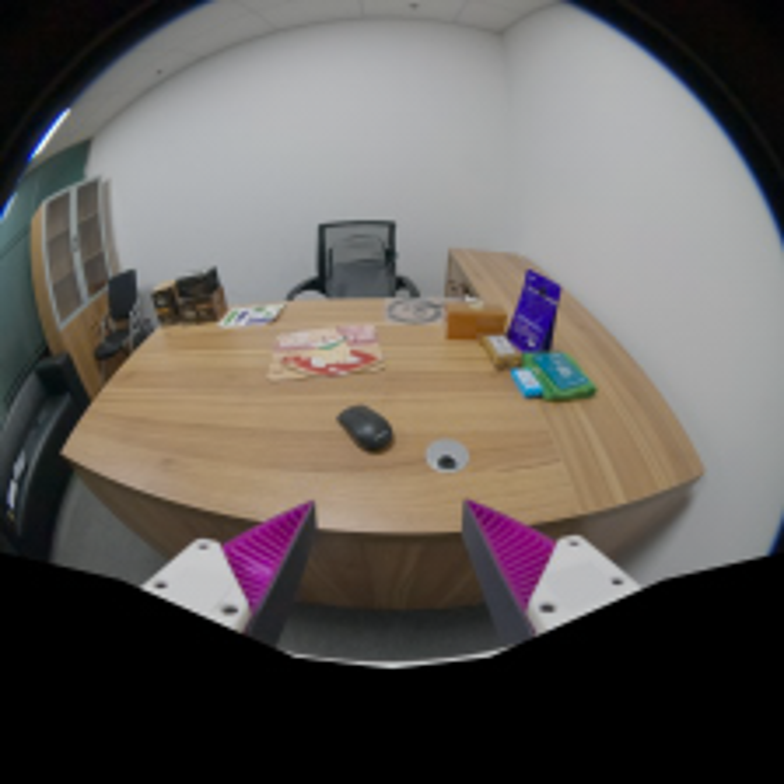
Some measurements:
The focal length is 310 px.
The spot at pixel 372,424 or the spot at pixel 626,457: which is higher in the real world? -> The spot at pixel 372,424.
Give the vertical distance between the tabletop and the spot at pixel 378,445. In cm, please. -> 1.5 centimetres.
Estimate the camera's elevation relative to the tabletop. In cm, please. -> 38.7 centimetres.
